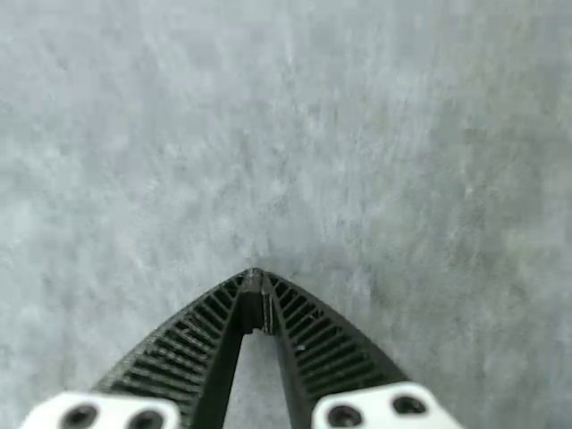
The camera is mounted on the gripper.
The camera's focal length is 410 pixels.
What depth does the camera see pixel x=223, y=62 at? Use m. 0.14 m
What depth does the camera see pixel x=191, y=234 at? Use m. 0.13 m
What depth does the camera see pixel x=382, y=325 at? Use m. 0.13 m
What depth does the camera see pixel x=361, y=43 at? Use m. 0.13 m
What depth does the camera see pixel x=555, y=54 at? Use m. 0.13 m
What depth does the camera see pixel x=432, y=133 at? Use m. 0.13 m
